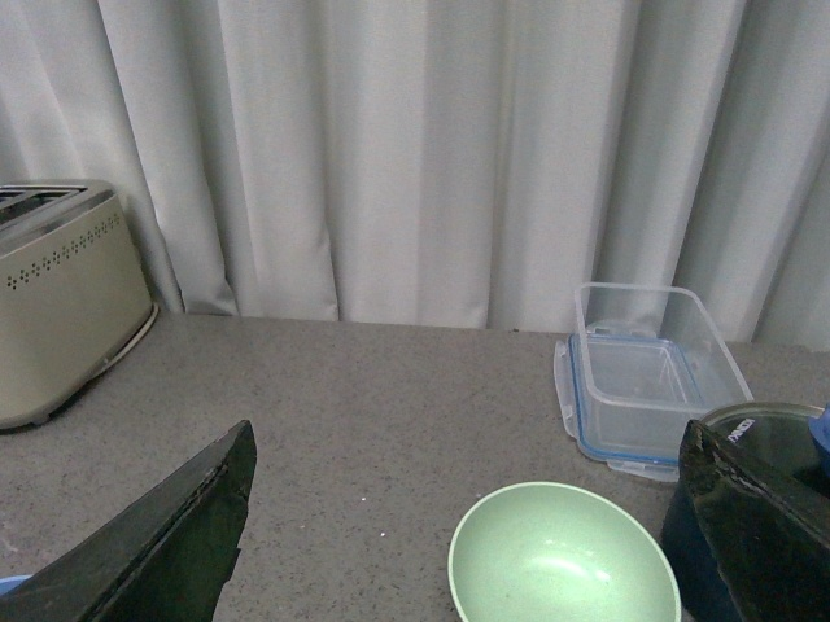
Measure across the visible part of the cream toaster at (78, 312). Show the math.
Real span: about 22.4 cm
Opposite edges: (78, 183), (78, 388)
Span in pixels = 388 - 183 = 205 px
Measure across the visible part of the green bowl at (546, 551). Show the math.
Real span: about 12.9 cm
Opposite edges: (450, 552), (660, 552)
Span in pixels = 660 - 450 = 210 px
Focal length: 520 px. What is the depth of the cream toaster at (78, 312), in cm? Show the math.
Distance from the camera = focal length * real span / span in pixels = 520 * 22.4 / 205 = 56.8 cm
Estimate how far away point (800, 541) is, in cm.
7.3
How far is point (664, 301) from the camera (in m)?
0.581
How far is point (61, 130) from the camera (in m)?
0.567
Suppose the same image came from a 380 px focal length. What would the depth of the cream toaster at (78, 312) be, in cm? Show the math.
Distance from the camera = focal length * real span / span in pixels = 380 * 22.4 / 205 = 41.5 cm
